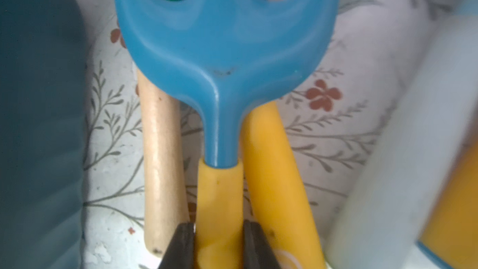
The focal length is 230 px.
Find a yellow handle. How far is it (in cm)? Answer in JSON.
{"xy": [276, 188], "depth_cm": 9.0}
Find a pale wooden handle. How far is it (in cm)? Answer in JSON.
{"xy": [167, 209], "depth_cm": 10.2}
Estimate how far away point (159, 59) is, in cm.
7.2
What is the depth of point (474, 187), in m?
0.08
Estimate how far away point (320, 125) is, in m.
0.11
